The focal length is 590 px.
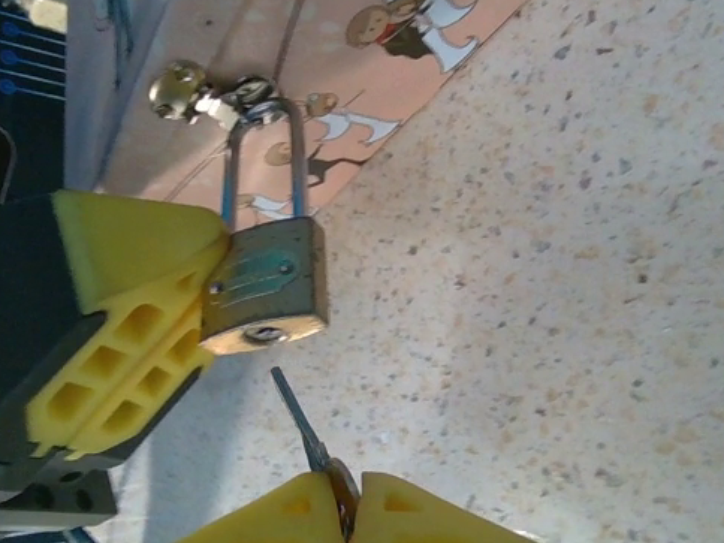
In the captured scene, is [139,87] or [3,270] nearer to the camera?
[3,270]

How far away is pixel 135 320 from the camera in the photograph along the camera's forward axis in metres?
0.131

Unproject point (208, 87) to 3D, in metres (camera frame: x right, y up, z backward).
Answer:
(-0.040, 0.048, -0.154)

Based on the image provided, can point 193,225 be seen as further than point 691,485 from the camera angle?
Yes

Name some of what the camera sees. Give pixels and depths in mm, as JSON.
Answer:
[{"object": "tiny brass-coloured padlock", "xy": [272, 283], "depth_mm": 127}]

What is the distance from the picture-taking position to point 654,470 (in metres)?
0.120

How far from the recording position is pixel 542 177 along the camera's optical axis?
15.1cm

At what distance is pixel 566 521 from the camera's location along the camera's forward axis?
13.5 centimetres

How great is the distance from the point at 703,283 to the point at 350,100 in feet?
0.353

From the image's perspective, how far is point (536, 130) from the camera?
0.153 m

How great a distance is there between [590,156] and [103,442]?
137mm

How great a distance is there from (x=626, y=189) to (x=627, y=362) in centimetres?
3.8

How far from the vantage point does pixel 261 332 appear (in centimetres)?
12.6

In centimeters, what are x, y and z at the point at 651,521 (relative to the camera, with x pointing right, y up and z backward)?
(5.9, -5.1, -12.0)

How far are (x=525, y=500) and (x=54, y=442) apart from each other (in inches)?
4.46

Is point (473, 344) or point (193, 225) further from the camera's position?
point (473, 344)

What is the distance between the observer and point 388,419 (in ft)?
0.630

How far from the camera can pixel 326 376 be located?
0.736 ft
